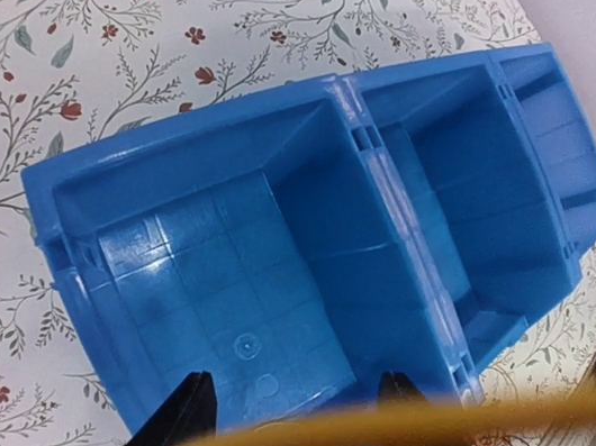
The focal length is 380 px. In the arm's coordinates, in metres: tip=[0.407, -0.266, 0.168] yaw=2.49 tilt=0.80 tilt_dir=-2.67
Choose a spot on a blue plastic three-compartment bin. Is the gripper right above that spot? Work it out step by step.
Blue plastic three-compartment bin: at (300, 240)
Where the gripper would land: (198, 333)
Offset right in the image ≈ 0.067 m
Offset up in the image ≈ 0.064 m
Image right, in the arm's axes = (cos(yaw), sin(yaw)) = (cos(2.49), sin(2.49)) = (-0.795, 0.606)
Image up, in the arm's axes = (-sin(yaw), cos(yaw)) = (-0.606, -0.795)
Move = offset right × image right + offset up × image up = 0.067 × (-0.795, 0.606) + 0.064 × (-0.606, -0.795) = (-0.092, -0.010) m
Target = tip + move = (0.407, -0.266) + (-0.092, -0.010) = (0.315, -0.276) m
Distance to move = √((-0.092)² + (-0.010)²) = 0.093 m
Lined up (within 0.02 m)? 0.093 ≥ 0.02, so no
